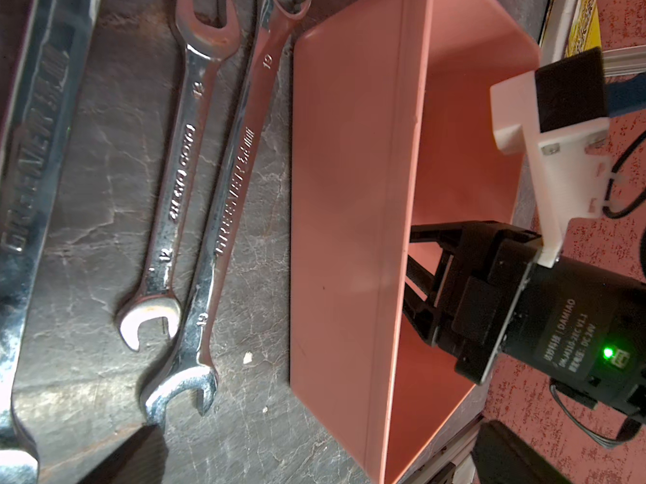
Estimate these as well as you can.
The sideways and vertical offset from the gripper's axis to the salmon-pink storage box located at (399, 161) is 32 millimeters right and 60 millimeters up.
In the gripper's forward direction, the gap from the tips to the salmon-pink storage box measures 70 millimeters.
